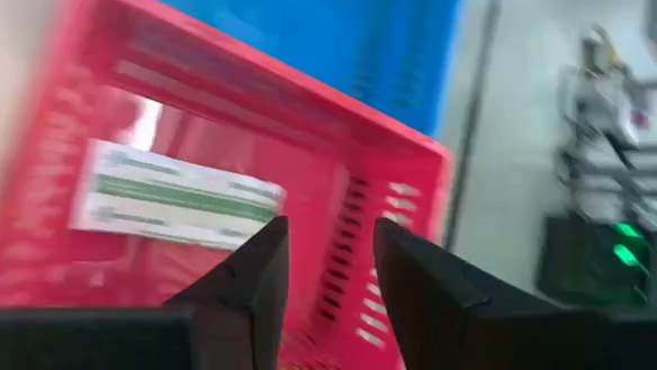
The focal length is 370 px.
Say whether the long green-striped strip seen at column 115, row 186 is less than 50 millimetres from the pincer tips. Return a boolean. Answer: false
